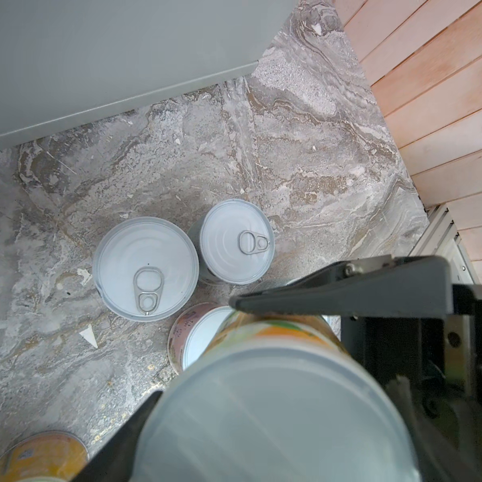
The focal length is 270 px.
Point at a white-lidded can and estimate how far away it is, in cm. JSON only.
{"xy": [233, 238], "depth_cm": 24.9}
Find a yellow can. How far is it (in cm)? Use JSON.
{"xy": [48, 457], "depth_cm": 18.1}
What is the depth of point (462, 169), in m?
0.53
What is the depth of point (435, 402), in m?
0.11
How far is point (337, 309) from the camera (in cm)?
9.7
